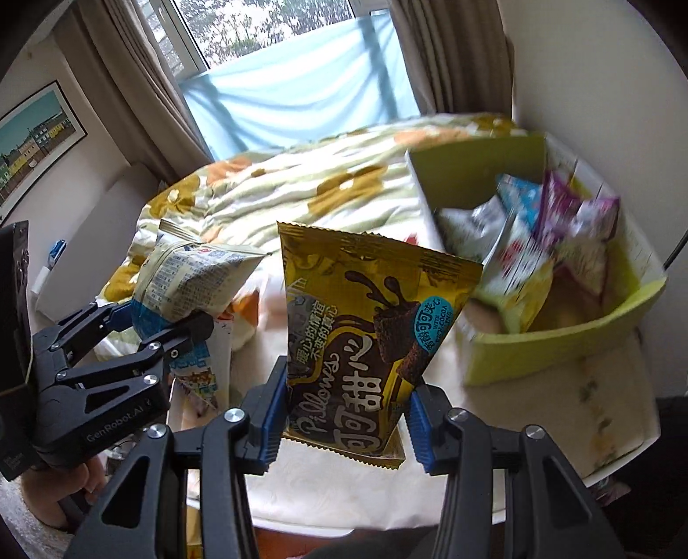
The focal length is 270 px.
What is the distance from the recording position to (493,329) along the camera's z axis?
0.27 m

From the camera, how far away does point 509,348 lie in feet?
0.56

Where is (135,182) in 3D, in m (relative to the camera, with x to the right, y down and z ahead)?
(-1.180, -0.573, 1.112)

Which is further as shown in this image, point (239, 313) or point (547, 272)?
point (239, 313)

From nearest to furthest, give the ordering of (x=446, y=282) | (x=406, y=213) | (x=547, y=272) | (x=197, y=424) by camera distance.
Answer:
(x=446, y=282)
(x=547, y=272)
(x=197, y=424)
(x=406, y=213)

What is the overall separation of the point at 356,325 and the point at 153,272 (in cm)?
12.6

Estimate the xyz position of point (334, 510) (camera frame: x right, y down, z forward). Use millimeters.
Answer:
(-10, 238, 203)

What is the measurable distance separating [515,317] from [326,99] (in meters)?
1.47

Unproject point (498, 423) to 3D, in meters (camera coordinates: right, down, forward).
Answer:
(0.158, 0.144, 0.211)

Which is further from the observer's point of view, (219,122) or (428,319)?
(219,122)

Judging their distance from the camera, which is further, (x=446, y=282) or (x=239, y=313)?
(x=239, y=313)

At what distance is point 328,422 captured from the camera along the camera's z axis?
0.315ft

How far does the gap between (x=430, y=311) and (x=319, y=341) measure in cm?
3.9

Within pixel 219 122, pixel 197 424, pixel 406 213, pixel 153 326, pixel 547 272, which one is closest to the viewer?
pixel 153 326

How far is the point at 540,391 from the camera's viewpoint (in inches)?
8.35

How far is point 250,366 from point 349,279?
317 millimetres

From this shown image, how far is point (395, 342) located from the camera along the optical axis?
0.09 metres

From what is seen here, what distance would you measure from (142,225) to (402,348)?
1.27 metres

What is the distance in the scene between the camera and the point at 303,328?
0.305ft

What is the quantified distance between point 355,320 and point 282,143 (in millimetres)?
1602

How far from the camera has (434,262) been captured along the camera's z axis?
8.1 centimetres

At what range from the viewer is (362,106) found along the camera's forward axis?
1272 mm

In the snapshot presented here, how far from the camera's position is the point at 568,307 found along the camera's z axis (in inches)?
9.60
